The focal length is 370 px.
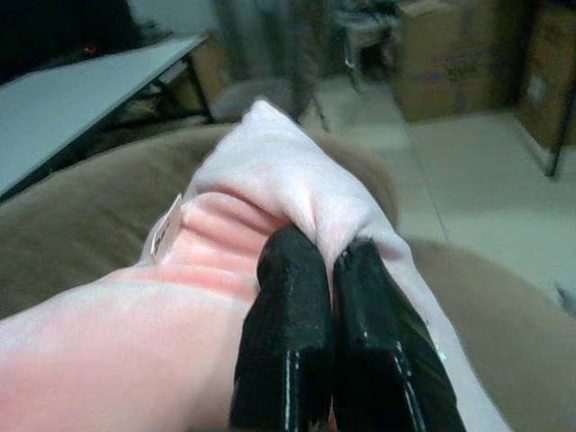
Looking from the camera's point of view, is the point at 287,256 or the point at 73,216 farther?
the point at 73,216

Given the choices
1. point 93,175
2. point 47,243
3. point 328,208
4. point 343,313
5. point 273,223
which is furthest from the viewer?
point 93,175

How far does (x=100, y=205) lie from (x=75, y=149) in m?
0.243

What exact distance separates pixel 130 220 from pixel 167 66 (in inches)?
26.00

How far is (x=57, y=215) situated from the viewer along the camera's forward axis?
1.420 ft

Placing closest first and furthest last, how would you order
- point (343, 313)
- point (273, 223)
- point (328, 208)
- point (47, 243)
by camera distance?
point (343, 313) < point (328, 208) < point (273, 223) < point (47, 243)

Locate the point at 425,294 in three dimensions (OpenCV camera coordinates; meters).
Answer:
(0.039, 0.022, 0.104)

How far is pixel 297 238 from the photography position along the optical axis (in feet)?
0.264

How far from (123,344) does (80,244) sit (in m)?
0.369

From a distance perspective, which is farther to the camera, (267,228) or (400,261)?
(267,228)

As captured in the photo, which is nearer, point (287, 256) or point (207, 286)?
point (287, 256)

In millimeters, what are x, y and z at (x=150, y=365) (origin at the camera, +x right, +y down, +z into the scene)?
(-38, 41, 102)

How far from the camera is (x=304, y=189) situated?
0.100m

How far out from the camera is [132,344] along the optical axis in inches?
4.12

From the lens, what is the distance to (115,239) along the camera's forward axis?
446 mm

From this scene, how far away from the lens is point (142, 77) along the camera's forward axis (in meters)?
0.899

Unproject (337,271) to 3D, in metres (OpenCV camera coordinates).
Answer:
(0.010, 0.011, 0.074)

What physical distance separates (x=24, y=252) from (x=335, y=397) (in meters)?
0.430

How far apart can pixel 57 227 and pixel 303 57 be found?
1007 mm

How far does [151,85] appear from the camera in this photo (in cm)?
89.0

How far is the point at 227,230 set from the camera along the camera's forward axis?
0.125 m

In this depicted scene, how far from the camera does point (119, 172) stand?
510mm
